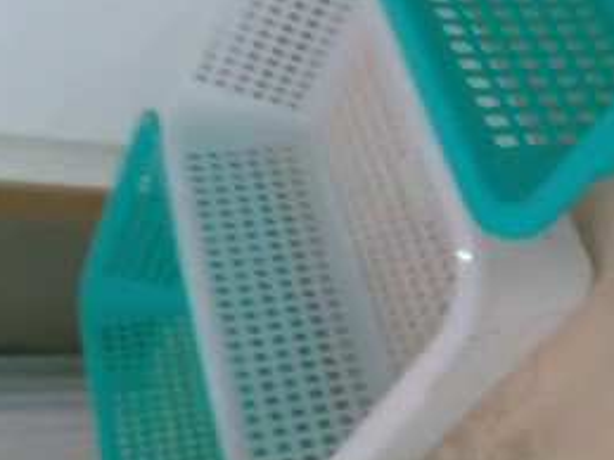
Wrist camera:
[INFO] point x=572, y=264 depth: 409 mm
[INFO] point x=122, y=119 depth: 870 mm
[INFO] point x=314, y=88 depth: 675 mm
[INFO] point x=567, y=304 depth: 419 mm
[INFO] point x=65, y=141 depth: 882 mm
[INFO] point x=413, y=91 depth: 389 mm
